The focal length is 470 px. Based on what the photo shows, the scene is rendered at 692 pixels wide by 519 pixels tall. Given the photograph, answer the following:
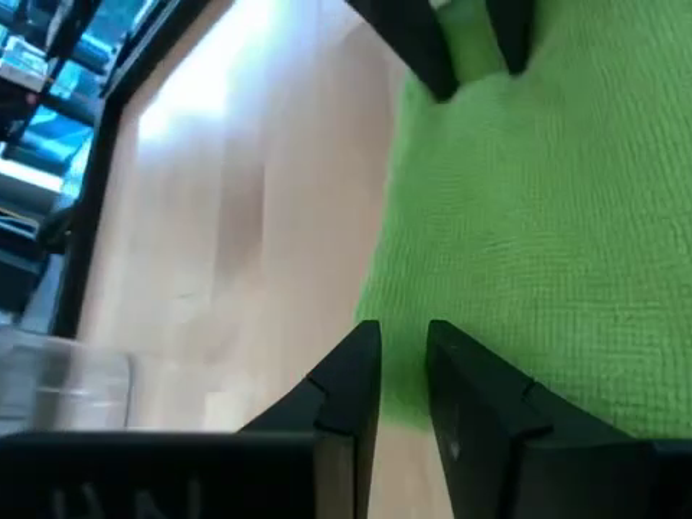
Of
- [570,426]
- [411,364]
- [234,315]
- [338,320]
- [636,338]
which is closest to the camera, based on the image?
[570,426]

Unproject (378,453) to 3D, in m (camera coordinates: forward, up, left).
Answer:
(0.163, -0.068, -0.011)

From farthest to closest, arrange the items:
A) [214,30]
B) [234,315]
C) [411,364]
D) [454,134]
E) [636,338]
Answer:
1. [214,30]
2. [234,315]
3. [454,134]
4. [411,364]
5. [636,338]

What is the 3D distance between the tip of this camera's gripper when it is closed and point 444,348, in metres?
0.021

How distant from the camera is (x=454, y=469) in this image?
0.274 feet

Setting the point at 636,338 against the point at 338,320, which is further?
the point at 338,320

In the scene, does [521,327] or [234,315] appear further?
[234,315]

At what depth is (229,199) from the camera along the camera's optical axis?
29.9 centimetres

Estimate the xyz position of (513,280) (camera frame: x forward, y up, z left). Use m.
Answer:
(0.126, -0.006, -0.046)

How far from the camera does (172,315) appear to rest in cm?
31.4

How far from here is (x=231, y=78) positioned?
0.355 meters

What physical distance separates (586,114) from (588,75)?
1.2cm

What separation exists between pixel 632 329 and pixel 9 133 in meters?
2.643

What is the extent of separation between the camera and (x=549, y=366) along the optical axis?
113mm

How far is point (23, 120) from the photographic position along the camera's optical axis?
6.856 feet

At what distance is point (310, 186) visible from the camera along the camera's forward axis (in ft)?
0.784

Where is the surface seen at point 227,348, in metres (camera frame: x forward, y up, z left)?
(0.254, -0.048, 0.064)

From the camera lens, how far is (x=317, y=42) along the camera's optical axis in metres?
0.275

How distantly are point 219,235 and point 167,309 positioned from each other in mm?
69

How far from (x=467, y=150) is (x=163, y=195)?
30.1 centimetres

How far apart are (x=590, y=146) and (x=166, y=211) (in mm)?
323

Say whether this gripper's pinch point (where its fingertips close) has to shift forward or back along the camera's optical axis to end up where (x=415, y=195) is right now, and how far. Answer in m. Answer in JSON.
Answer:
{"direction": "forward", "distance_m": 0.050}

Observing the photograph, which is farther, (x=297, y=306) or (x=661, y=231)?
(x=297, y=306)

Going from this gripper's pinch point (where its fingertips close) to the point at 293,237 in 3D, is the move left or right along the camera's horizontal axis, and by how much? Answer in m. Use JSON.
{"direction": "left", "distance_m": 0.041}

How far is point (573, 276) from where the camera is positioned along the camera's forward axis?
0.116 meters

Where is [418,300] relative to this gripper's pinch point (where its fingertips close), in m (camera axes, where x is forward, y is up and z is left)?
(0.035, 0.007, -0.008)

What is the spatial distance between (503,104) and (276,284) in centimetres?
13.8
